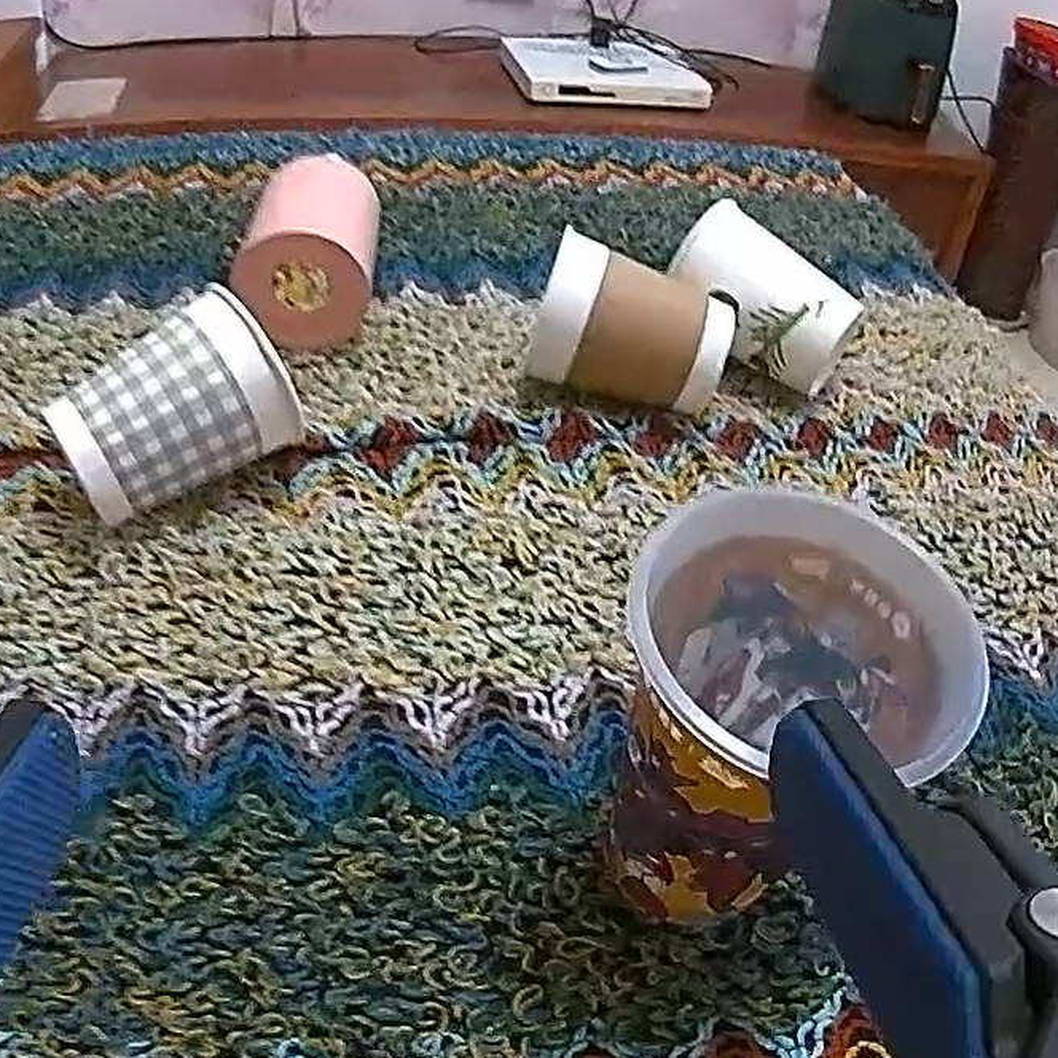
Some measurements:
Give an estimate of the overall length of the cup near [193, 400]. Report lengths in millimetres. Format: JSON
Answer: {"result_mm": 86}
